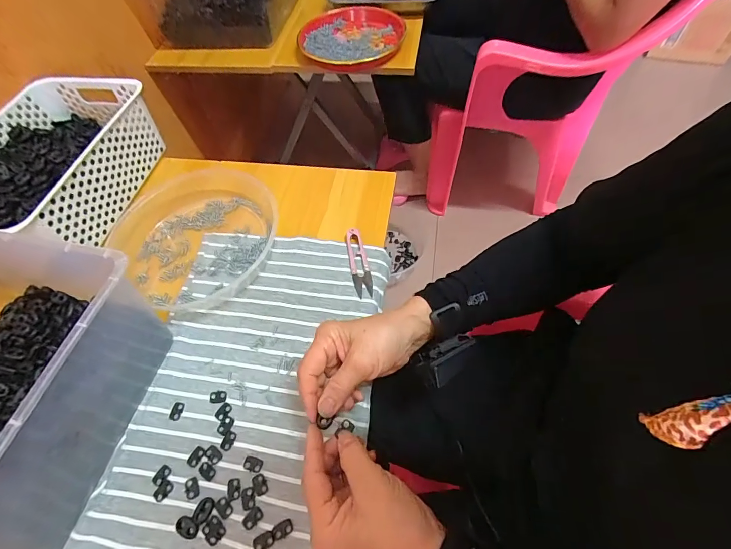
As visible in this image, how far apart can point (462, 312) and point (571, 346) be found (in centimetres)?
15.2

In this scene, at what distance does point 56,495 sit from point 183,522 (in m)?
0.129

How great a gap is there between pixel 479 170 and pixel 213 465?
3.339 ft

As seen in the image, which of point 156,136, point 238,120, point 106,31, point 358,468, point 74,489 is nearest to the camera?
point 358,468

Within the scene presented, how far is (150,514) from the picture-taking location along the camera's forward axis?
0.354m

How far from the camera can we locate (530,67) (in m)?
0.750

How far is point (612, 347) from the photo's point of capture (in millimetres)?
408

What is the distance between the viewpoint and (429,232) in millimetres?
1142

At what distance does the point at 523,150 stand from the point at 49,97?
109.0 cm

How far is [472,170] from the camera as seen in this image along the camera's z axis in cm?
110.0

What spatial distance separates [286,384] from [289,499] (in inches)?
4.27

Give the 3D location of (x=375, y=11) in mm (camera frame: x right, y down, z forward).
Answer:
(21, -584, 804)

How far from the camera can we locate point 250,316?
0.457 m

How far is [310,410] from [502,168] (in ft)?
3.326

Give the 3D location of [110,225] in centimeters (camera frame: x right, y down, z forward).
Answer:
(-37.9, -7.3, 54.1)

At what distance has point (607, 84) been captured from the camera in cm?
83.2

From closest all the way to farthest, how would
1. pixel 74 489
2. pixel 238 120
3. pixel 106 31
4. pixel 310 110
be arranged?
pixel 74 489, pixel 106 31, pixel 310 110, pixel 238 120

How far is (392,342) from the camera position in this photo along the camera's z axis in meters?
0.336

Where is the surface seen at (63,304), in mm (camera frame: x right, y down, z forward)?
(-357, 35, 431)

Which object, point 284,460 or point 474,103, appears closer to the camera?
point 284,460

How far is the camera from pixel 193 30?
82.6cm

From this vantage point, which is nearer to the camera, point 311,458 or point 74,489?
point 311,458
